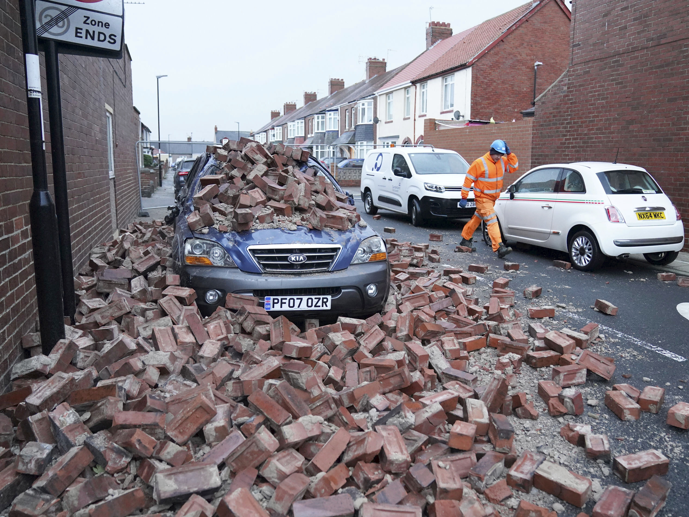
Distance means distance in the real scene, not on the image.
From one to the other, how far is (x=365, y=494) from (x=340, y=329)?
1.95 m

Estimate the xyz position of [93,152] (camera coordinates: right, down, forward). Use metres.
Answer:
(-3.90, -1.65, 8.68)

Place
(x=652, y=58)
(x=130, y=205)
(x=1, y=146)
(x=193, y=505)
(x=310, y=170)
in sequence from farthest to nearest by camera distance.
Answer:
1. (x=130, y=205)
2. (x=652, y=58)
3. (x=310, y=170)
4. (x=1, y=146)
5. (x=193, y=505)

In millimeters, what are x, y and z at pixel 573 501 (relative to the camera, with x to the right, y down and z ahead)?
(1134, 1201, 2682)

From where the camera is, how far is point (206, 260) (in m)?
4.76

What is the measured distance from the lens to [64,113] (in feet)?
21.6

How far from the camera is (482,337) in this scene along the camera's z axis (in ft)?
15.8

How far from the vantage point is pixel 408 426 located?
3.14 m

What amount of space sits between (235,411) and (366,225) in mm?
2883

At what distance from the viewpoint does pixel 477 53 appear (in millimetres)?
28233

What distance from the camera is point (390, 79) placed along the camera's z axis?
42314 mm

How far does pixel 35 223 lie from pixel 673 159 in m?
10.8

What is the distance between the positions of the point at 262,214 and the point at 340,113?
48178 millimetres

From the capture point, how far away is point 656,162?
1074 centimetres

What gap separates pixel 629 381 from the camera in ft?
13.8

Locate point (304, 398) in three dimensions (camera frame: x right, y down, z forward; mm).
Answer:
(-245, 848, 3347)

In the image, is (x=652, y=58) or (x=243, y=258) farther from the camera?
(x=652, y=58)

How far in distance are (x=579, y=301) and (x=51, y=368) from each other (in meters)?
5.61

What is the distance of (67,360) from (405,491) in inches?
93.1

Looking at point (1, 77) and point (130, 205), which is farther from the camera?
point (130, 205)

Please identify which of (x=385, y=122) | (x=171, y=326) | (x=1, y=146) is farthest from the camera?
(x=385, y=122)

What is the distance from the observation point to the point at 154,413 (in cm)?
300

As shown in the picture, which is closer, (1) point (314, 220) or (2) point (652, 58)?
(1) point (314, 220)
